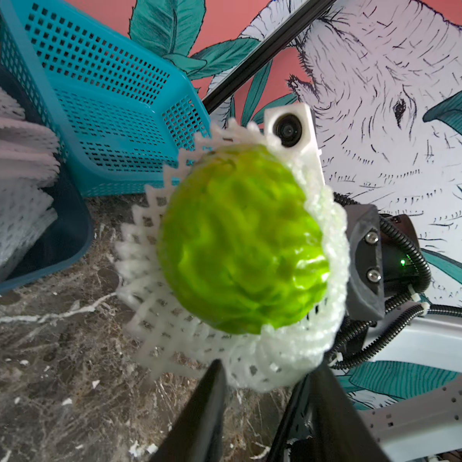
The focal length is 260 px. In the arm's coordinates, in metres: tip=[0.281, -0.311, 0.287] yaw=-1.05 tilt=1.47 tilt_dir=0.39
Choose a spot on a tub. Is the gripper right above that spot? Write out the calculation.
Tub: at (79, 232)
Where the gripper would land: (266, 370)
Gap right in the picture ≈ -0.061 m
Gap up in the picture ≈ 0.178 m
Picture right, in the arm's axes = (cos(yaw), sin(yaw)) = (cos(-1.05), sin(-1.05)) = (0.498, -0.867)
Picture up, in the arm's axes = (-sin(yaw), cos(yaw)) = (0.867, 0.498)
Move = gap right * picture right + gap up * picture up = -0.061 * (0.498, -0.867) + 0.178 * (0.867, 0.498) = (0.124, 0.142) m
Goal = tip + move = (0.281, -0.311) + (0.124, 0.142) = (0.405, -0.169) m
Distance to move = sqrt(0.124^2 + 0.142^2) = 0.189 m
Lined up (within 0.02 m)? 0.189 >= 0.02, so no
